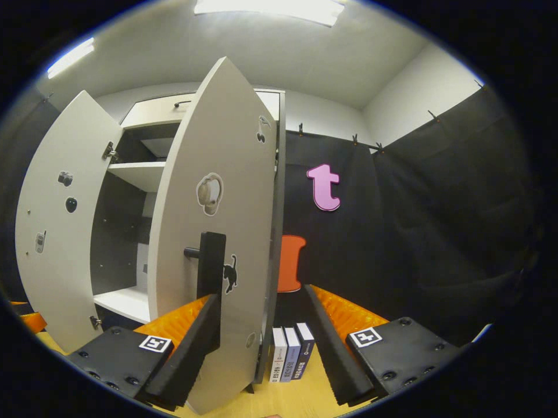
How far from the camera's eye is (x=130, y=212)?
47.1cm

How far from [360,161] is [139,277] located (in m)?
1.25

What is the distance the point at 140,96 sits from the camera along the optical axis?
3.863 feet

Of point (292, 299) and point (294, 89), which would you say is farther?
point (294, 89)

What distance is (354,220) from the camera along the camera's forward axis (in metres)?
0.85

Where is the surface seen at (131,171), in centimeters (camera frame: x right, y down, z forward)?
(-37.9, -11.7, 36.3)

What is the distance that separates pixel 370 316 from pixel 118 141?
2.093ft

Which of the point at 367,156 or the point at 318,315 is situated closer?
the point at 318,315

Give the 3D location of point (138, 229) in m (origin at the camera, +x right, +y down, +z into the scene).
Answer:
(-0.501, 0.080, 0.520)

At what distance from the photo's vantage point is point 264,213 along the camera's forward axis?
30.6 centimetres

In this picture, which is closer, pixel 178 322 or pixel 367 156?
pixel 178 322

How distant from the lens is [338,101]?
1854mm

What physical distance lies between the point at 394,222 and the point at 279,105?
773 mm

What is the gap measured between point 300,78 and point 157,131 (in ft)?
6.32

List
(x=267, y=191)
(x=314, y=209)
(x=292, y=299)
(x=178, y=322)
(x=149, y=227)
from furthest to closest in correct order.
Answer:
(x=314, y=209), (x=292, y=299), (x=149, y=227), (x=267, y=191), (x=178, y=322)

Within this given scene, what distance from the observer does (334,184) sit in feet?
2.99

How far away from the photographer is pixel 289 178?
88.4cm

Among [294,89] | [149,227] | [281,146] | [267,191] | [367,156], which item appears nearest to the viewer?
[267,191]

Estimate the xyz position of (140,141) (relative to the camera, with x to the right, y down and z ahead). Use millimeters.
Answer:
(-446, -260, 446)

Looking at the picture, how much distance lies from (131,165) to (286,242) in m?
0.65

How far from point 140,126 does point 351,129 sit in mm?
1863

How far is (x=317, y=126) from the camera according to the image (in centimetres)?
159.4

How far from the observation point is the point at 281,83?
1.67 m
